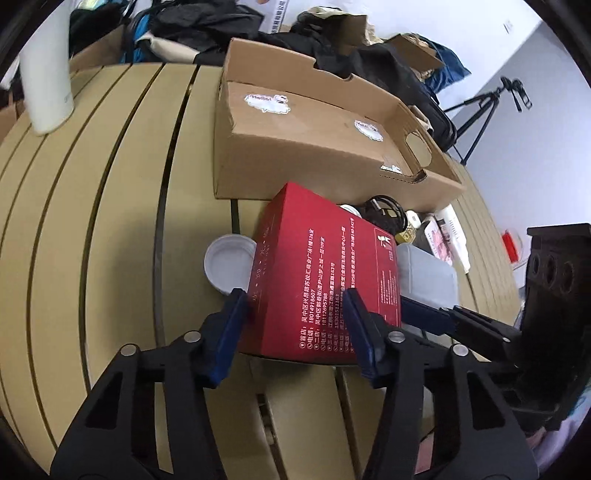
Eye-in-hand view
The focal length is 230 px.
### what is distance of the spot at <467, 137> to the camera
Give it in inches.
42.3 inches

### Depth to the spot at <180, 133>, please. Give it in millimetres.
186 millimetres

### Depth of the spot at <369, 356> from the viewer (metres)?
0.070 metres

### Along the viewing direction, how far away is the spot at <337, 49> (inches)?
19.6 inches

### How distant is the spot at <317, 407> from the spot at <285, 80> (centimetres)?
37.5 centimetres

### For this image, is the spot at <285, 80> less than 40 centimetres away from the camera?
yes

